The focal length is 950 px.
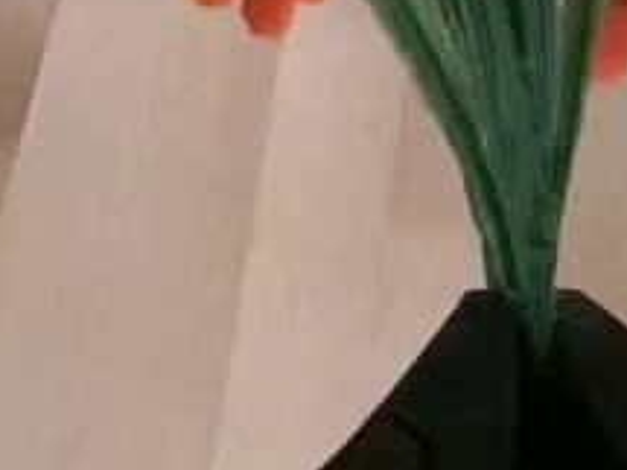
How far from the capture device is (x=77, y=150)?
353 mm

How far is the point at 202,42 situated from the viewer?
35.9 centimetres

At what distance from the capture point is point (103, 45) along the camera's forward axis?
0.366 meters

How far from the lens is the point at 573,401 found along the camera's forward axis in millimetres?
76

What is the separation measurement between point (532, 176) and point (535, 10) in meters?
0.018

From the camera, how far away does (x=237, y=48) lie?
0.357m

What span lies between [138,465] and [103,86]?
14.0 centimetres

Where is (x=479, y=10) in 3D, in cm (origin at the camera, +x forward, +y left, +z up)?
(9.8, -1.8, 2.4)

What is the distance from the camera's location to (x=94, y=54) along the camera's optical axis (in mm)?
366

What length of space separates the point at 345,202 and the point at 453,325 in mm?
238

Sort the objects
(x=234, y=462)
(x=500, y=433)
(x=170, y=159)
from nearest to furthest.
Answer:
(x=500, y=433) < (x=234, y=462) < (x=170, y=159)

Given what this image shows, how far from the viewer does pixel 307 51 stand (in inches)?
13.82

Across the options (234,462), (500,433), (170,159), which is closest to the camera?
(500,433)

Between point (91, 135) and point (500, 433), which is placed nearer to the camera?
point (500, 433)

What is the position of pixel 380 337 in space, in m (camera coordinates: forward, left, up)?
(0.312, -0.023, -0.033)

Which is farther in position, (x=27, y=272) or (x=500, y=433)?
(x=27, y=272)

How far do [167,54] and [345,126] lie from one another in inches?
3.01

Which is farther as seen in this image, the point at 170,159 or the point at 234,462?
the point at 170,159

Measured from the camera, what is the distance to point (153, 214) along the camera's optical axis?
0.341 meters

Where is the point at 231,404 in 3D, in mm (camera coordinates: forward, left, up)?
(314, 26, -54)

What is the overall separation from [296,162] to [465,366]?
25.9 cm

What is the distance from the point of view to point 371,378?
309 millimetres

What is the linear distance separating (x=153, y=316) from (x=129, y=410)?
0.031 meters
